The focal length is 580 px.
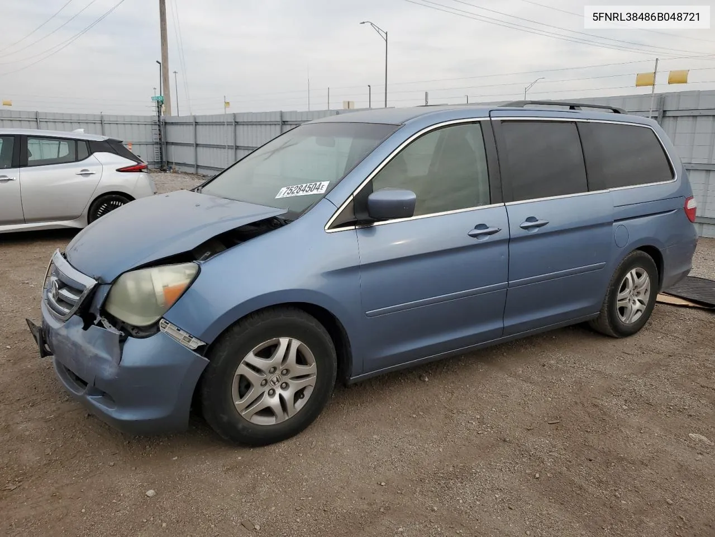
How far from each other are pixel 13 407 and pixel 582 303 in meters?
3.74

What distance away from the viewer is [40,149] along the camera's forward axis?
306 inches

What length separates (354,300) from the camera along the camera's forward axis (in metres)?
3.06

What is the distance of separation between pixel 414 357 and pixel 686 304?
11.5 feet

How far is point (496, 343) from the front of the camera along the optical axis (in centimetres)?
383

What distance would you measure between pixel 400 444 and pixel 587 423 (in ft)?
3.70

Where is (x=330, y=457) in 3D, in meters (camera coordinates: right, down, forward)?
(-0.14, 0.95, 2.94)

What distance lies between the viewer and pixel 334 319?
3.07m

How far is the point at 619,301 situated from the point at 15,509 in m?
4.10

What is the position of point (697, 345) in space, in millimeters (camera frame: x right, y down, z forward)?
(2682, 606, 4582)

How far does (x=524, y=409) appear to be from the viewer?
11.4ft

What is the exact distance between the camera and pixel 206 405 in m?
2.76

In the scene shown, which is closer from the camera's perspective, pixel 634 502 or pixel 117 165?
pixel 634 502

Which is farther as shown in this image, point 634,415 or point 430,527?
point 634,415

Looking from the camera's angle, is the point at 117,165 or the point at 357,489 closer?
the point at 357,489

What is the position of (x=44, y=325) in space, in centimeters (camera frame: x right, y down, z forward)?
(-166, 30, 309)

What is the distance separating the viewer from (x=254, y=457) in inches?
115

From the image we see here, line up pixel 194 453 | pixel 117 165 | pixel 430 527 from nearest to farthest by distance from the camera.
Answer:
pixel 430 527 < pixel 194 453 < pixel 117 165

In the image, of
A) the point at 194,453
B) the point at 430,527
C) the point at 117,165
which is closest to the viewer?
the point at 430,527

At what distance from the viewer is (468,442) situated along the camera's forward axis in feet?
10.2

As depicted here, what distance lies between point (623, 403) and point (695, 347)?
4.56 feet

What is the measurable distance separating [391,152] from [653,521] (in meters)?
2.20

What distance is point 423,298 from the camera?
3.30 metres
